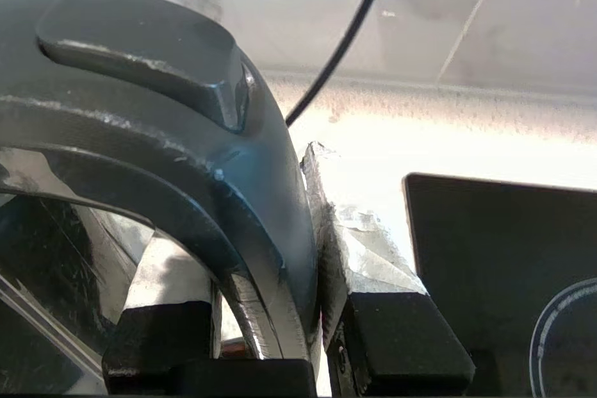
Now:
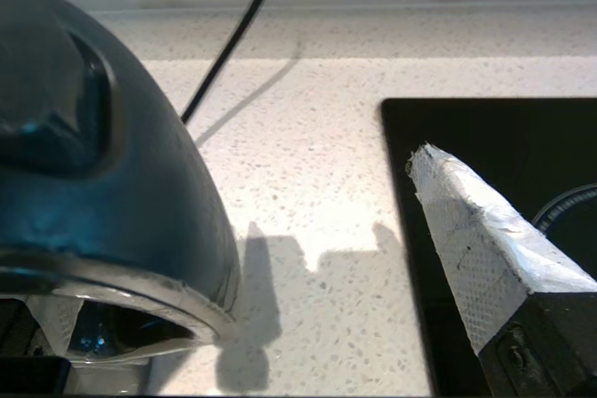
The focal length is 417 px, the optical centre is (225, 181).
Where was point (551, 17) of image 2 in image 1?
[568, 113]
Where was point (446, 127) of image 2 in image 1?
[465, 205]
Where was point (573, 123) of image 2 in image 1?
[583, 212]
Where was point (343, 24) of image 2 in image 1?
[377, 99]
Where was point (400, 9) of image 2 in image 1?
[431, 92]
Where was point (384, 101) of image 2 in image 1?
[409, 175]
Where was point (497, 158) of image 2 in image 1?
[511, 239]
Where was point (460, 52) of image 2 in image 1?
[482, 134]
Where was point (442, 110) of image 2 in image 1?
[462, 188]
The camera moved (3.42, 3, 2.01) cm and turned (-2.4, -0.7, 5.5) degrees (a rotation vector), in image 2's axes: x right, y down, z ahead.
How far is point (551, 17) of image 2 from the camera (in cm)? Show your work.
Match in image 1: (568, 113)
Lens distortion: small
Without the rotation = (568, 113) rotated by (2.4, 0.7, -5.5) degrees = (571, 61)
Shift in y = 61 - 17 = 44 px
Pixels from centre = 61 - 181 = -120 px
Depth = (focal length · move down - pixels from centre · move ahead) / shift = (417 · 3 - (-120) · 2.01) / 44 = (1251 - (-241.2)) / 44 = 1492.2 / 44 = 33.9 cm
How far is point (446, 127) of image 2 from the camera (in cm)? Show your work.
Match in image 1: (465, 205)
Lens distortion: small
Without the rotation = (465, 205) rotated by (2.4, 0.7, -5.5) degrees = (472, 164)
Shift in y = 164 - 127 = 37 px
Pixels from centre = 164 - 181 = -17 px
Depth = (focal length · move down - pixels from centre · move ahead) / shift = (417 · 3 - (-17) · 2.01) / 37 = (1251 - (-34.17)) / 37 = 1285.17 / 37 = 34.7 cm
